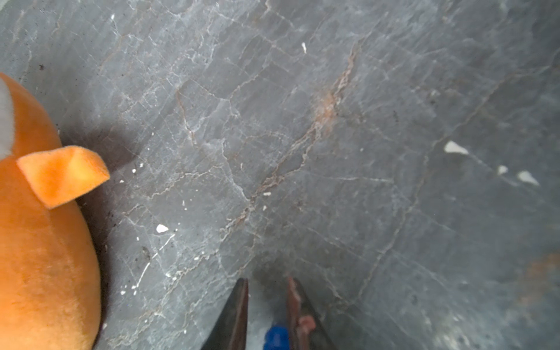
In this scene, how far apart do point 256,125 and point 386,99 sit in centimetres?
6.7

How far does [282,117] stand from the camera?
10.9cm

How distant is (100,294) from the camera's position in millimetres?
130

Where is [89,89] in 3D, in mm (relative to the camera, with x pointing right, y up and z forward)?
(-152, 67, 166)

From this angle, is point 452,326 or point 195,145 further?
point 195,145

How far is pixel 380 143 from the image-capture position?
9.2 centimetres

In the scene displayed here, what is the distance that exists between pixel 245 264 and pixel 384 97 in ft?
0.35

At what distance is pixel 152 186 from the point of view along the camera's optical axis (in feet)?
0.44

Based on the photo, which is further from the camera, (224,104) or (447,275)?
(224,104)

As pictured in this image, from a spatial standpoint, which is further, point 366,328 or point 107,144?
point 107,144

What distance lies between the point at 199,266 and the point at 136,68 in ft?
0.47

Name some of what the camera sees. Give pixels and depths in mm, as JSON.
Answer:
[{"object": "loose stopper", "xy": [276, 337], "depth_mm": 93}]

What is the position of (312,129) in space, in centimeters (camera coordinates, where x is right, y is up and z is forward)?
(2.2, 2.3, 10.3)

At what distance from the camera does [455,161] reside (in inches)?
3.24

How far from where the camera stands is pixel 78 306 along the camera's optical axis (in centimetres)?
11.2

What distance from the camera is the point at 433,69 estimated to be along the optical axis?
3.47 inches

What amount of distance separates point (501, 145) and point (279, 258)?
0.342 ft

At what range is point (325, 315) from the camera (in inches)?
2.69
